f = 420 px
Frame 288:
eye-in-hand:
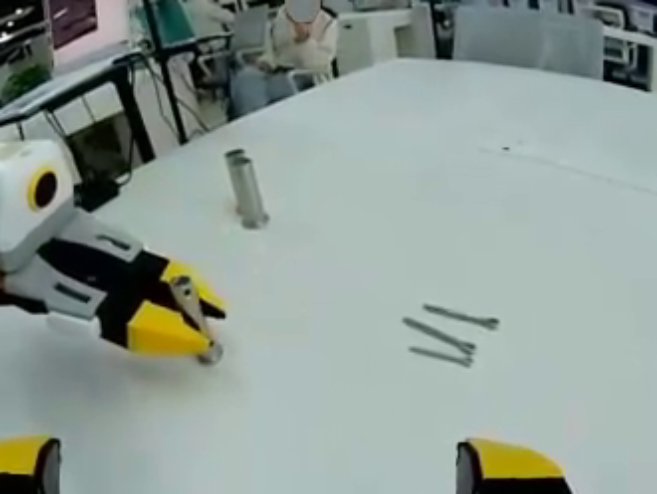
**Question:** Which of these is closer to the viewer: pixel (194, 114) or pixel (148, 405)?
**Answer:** pixel (148, 405)

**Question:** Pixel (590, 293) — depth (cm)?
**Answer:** 27

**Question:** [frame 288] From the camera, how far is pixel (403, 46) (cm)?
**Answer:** 378

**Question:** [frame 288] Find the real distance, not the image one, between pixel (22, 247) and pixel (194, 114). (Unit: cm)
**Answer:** 226

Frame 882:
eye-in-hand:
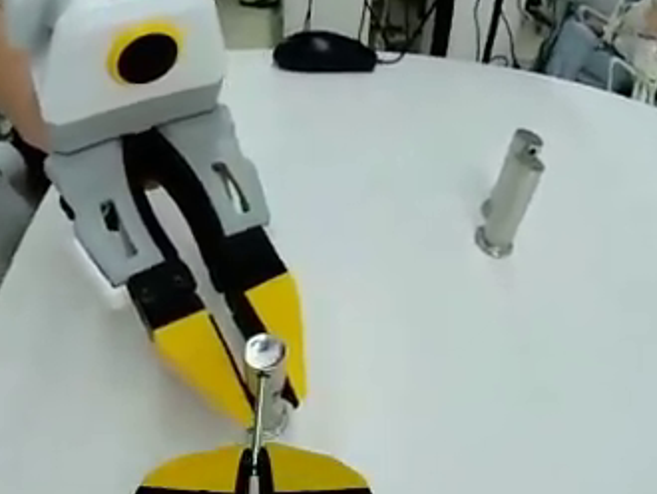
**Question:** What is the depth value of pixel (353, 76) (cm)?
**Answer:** 42

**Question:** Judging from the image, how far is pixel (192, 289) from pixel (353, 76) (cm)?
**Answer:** 35

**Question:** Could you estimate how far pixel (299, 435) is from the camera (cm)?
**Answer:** 17

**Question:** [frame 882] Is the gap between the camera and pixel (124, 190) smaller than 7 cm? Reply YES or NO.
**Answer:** NO.

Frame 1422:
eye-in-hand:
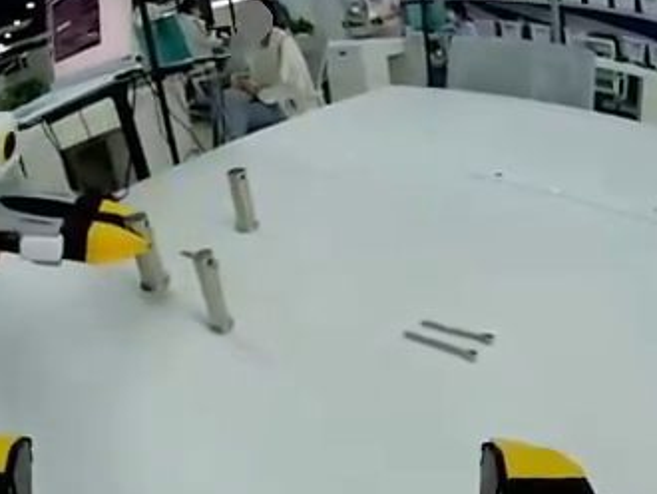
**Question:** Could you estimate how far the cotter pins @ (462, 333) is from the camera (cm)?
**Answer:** 28

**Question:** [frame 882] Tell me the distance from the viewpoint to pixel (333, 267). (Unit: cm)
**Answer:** 23

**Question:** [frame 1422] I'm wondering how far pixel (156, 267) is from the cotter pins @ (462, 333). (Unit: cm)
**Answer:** 25

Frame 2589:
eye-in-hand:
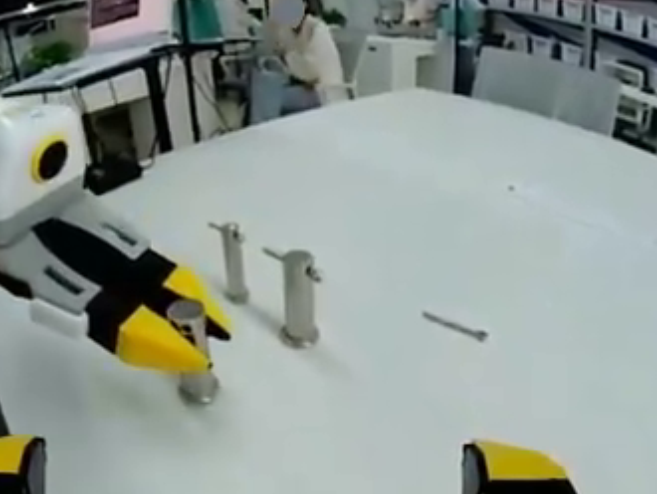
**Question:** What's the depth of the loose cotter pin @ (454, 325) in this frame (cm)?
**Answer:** 30

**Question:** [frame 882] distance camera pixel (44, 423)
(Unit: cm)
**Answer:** 15

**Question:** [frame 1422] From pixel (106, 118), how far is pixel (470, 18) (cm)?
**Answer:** 458

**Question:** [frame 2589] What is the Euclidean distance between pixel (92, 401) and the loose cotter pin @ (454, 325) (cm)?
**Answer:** 26

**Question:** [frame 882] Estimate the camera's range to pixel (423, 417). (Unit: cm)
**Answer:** 18

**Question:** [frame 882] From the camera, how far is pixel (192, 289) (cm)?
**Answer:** 14

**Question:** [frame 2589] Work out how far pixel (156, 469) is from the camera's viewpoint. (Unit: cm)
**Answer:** 19

